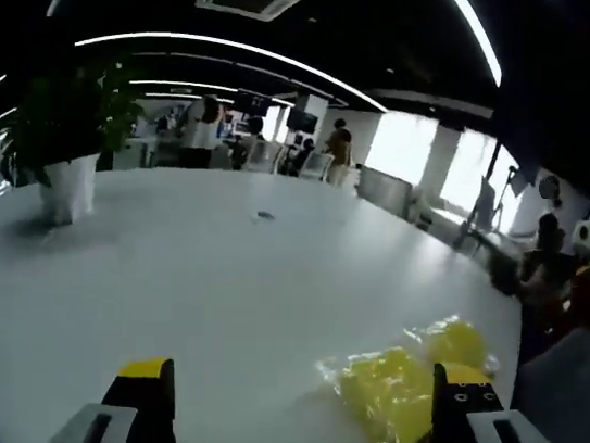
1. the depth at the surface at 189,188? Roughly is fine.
Approximately 621mm
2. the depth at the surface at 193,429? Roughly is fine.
Approximately 99mm
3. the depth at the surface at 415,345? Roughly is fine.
Approximately 230mm
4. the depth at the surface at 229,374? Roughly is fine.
Approximately 156mm
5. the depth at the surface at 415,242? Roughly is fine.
Approximately 660mm
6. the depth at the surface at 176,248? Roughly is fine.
Approximately 318mm
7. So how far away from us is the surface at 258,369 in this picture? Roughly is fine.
Approximately 167mm
